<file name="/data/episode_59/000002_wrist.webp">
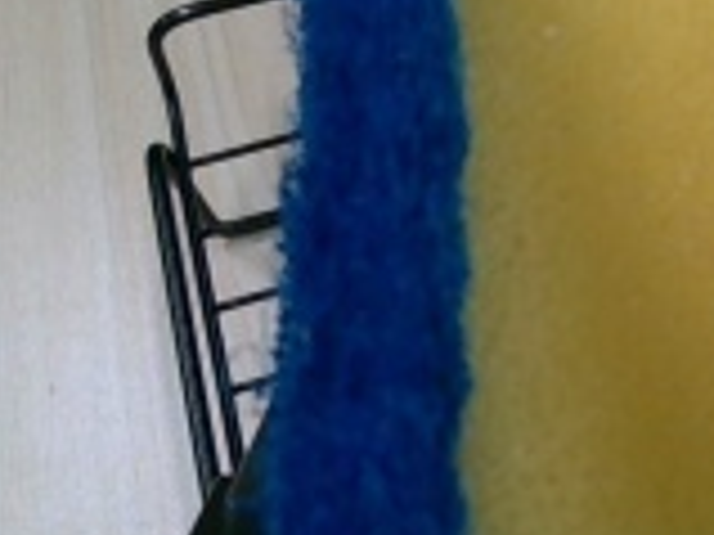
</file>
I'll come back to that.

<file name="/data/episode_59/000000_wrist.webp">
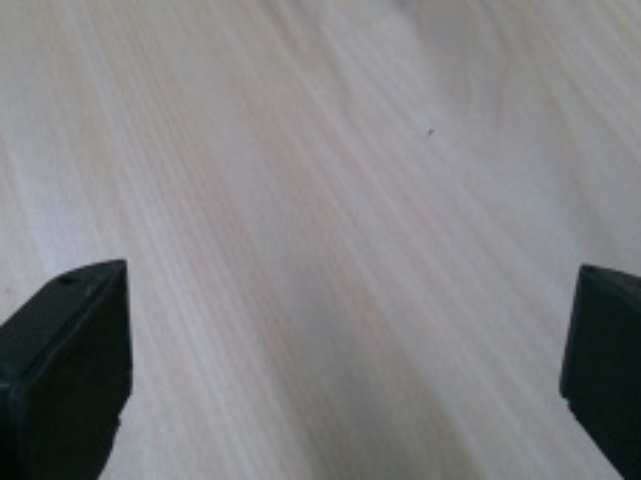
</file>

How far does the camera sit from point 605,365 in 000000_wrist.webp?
Around 0.089 meters

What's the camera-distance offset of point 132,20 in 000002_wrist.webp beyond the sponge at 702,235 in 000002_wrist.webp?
Around 0.220 meters

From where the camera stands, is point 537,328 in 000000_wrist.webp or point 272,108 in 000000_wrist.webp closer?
Point 537,328 in 000000_wrist.webp

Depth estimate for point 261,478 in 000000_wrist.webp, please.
Around 0.149 meters

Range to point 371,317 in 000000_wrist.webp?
Around 0.161 meters

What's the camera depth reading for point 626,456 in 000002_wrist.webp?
Around 0.061 meters

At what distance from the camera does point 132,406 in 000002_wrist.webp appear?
Around 0.235 meters

